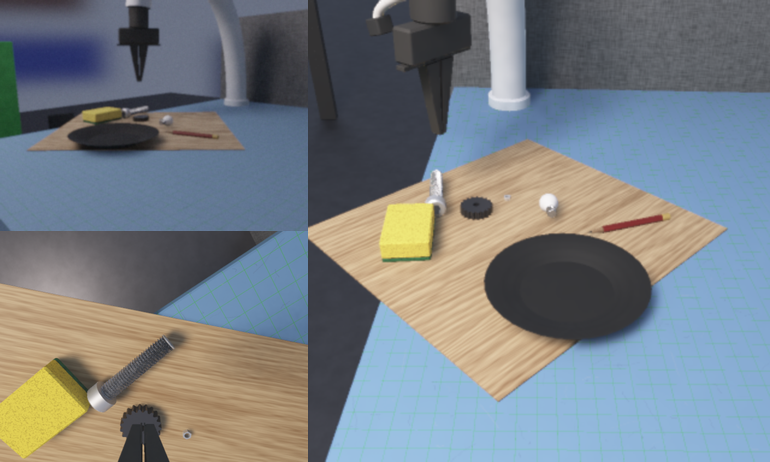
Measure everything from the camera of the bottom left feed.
Compute the lateral displacement of the bolt at [127, 375] from the center of the fingertips.
Compared with the fingertips, the bolt at [127, 375] sits off to the side by 1.6 cm left.

Relative to the gripper, how far over to the left or right is the gear at [138, 418]?
The lateral offset of the gear at [138, 418] from the gripper fingertips is 0.4 cm left.

For alignment with the nut at [187, 436], how should the TCP move sideways and vertically in the tool frame?
Aligning the claw with the nut at [187, 436] in the gripper's own frame takes 5.5 cm right and 8.9 cm down.

How close are the fingertips to the sponge at [39, 409], distance-wise?
Measured at the fingertips, my distance to the sponge at [39, 409] is 13.8 cm.

distance camera the nut at [187, 436]
The nut at [187, 436] is at a depth of 26.8 cm.

what depth is the gear at [138, 418] at
The depth of the gear at [138, 418] is 24.9 cm.

